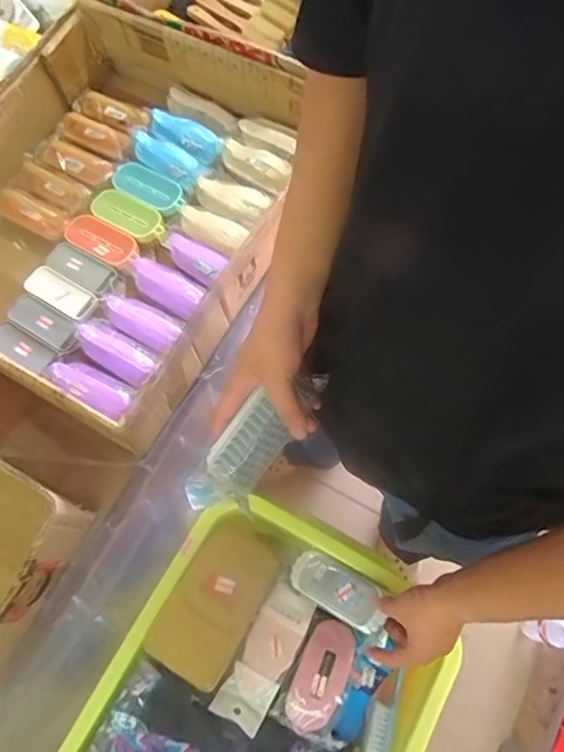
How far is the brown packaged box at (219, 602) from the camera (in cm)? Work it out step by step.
Opposite edges: (257, 530), (174, 674)
True span across the view: about 21.1 cm
Span in pixels = sqrt((257 - 174)^2 + (674 - 530)^2) = 166 px
Focal length: about 550 px
Depth = focal length * true span / span in pixels = 550 * 21.1 / 166 = 69.9 cm
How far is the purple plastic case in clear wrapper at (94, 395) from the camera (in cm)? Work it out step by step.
Opposite edges: (50, 364), (128, 408)
True span across the view: about 12.3 cm
Span in pixels = sqrt((128 - 50)^2 + (408 - 364)^2) = 90 px
Depth = focal length * true span / span in pixels = 550 * 12.3 / 90 = 75.2 cm
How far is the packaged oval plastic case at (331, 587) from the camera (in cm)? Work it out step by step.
Opposite edges: (293, 563), (385, 620)
True span across the view: about 13.9 cm
Span in pixels = sqrt((385 - 293)^2 + (620 - 563)^2) = 108 px
Depth = focal length * true span / span in pixels = 550 * 13.9 / 108 = 70.8 cm
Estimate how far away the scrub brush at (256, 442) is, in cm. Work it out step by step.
Opposite edges: (303, 375), (204, 508)
True span across the view: about 16.1 cm
Span in pixels = sqrt((303 - 204)^2 + (508 - 375)^2) = 166 px
Depth = focal length * true span / span in pixels = 550 * 16.1 / 166 = 53.3 cm
